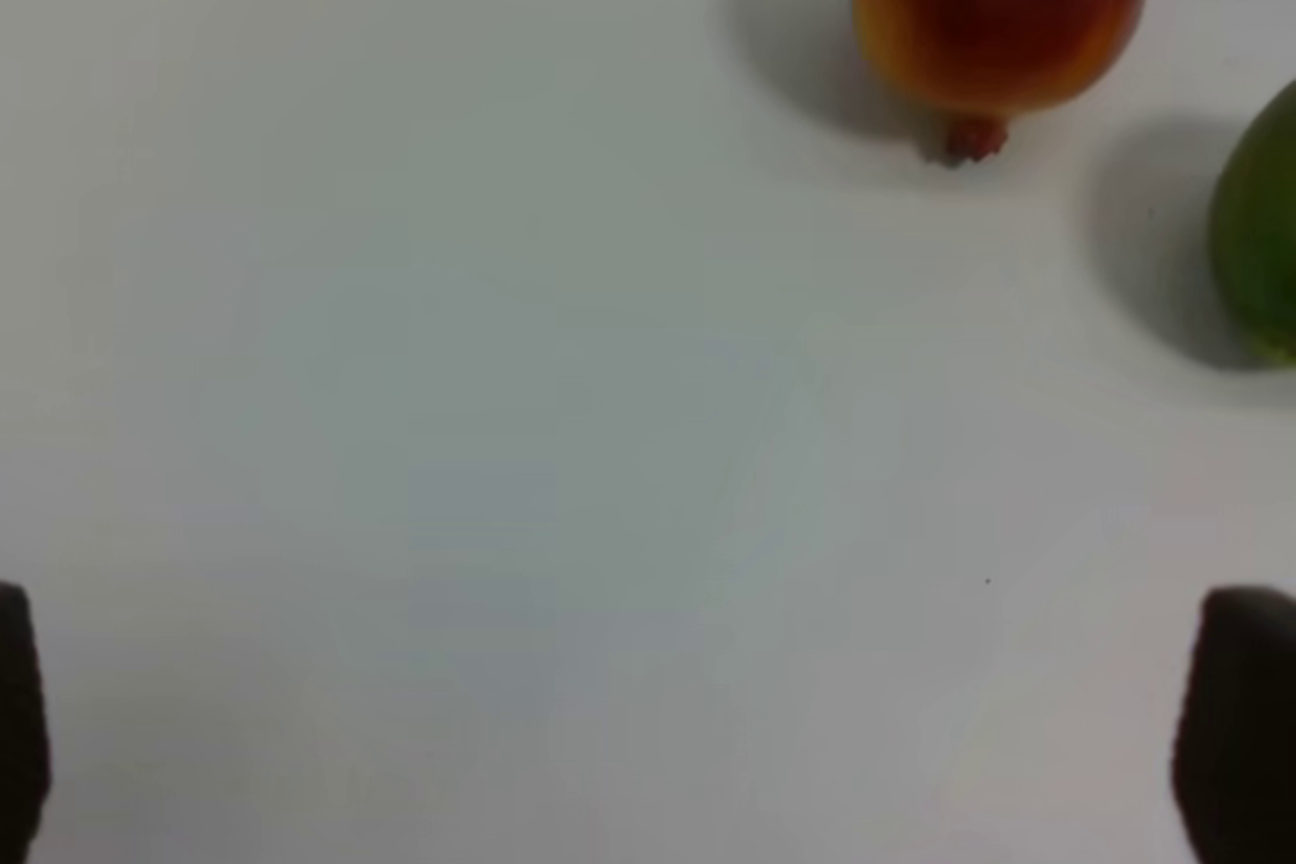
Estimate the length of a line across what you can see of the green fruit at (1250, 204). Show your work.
Real size ≈ 6.0 cm
Edge pixels: (1250, 123), (1250, 347)
Size in pixels = 347 - 123 = 224 px
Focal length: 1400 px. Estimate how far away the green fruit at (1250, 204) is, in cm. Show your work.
Depth = focal length * real size / size in pixels = 1400 * 6.0 / 224 = 37.5 cm
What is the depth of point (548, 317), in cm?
39.9
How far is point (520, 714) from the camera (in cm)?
34.5
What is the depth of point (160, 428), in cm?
37.7
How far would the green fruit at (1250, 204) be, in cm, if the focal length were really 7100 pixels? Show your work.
Depth = focal length * real size / size in pixels = 7100 * 6.0 / 224 = 190.2 cm
